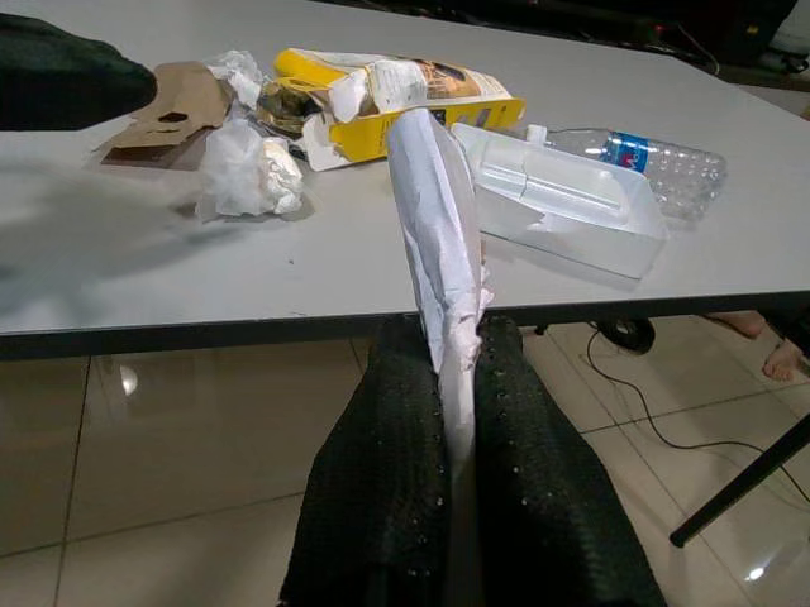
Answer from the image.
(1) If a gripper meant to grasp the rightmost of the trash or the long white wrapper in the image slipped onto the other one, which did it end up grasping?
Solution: the trash
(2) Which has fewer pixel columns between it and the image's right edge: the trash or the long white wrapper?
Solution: the long white wrapper
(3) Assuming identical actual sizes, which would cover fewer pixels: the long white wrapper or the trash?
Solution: the trash
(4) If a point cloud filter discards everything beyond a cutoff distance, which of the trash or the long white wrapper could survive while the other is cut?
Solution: the long white wrapper
